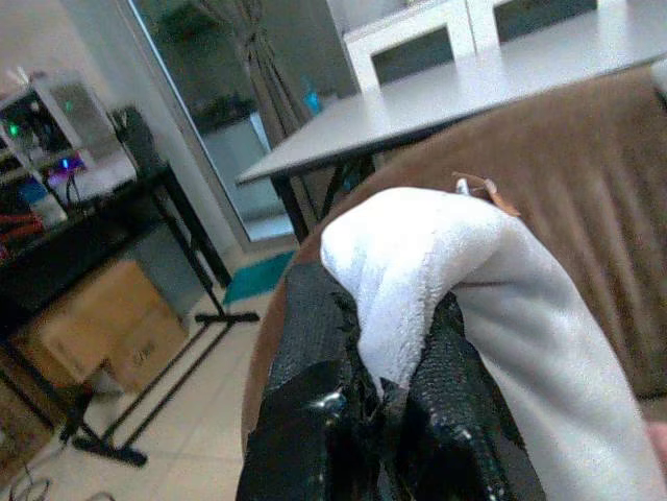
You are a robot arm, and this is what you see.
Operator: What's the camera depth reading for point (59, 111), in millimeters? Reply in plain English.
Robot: Somewhere near 1403 millimetres.
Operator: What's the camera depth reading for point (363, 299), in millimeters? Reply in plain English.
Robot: Somewhere near 72 millimetres.
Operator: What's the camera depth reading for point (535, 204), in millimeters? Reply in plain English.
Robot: Somewhere near 476 millimetres.
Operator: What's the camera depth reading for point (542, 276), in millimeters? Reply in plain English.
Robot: Somewhere near 102 millimetres.
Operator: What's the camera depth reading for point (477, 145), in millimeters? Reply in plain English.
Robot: Somewhere near 515 millimetres.
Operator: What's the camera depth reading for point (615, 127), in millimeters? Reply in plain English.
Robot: Somewhere near 460 millimetres.
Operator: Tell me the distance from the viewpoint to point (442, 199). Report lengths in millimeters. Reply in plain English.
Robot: Around 79 millimetres.
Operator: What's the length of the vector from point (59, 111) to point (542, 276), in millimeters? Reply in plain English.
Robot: About 1687 millimetres, straight-line.
